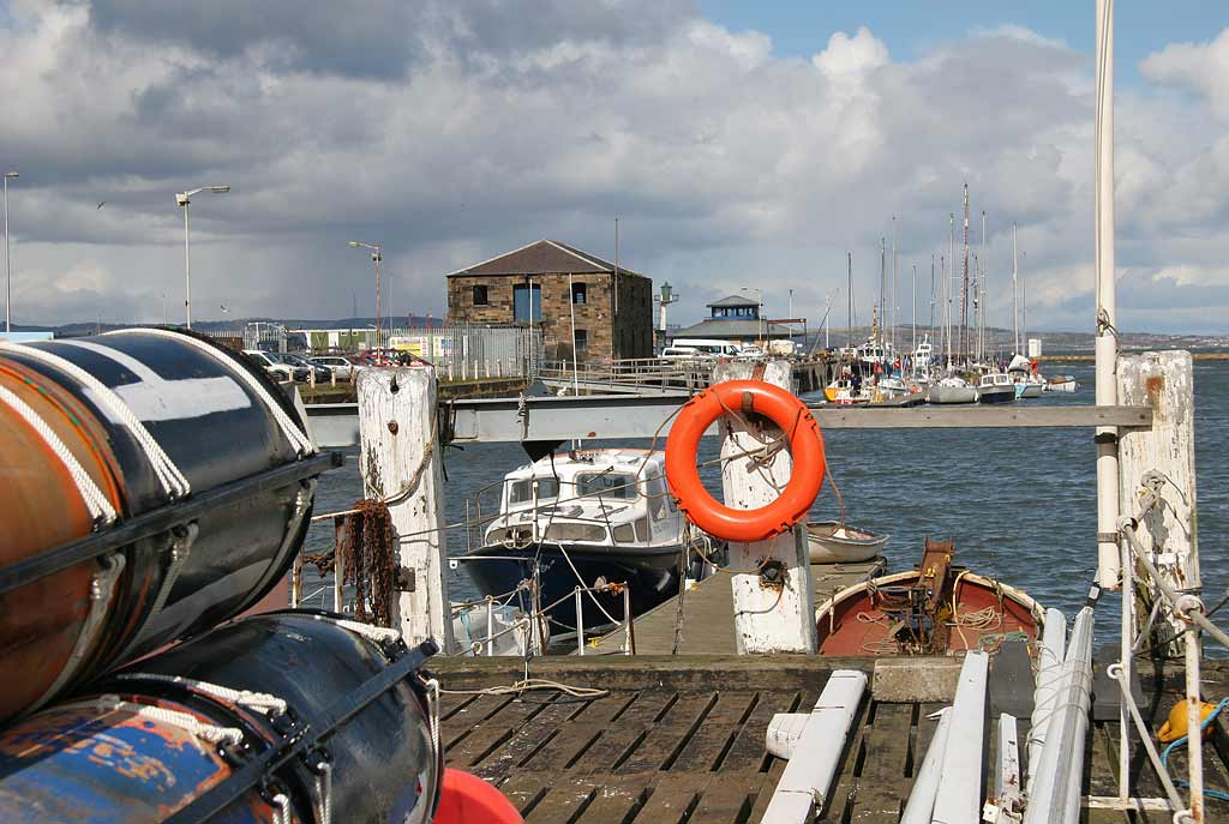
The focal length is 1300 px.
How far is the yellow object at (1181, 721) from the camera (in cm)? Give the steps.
Endpoints: (1157, 741), (1216, 703)
Actual span ≈ 31.1 cm
Apparent span = √((1216 − 1157)² + (741 − 703)²) = 70 px
Depth = focal length × actual span / apparent span = 1300 × 31.1 / 70 = 577.6 cm
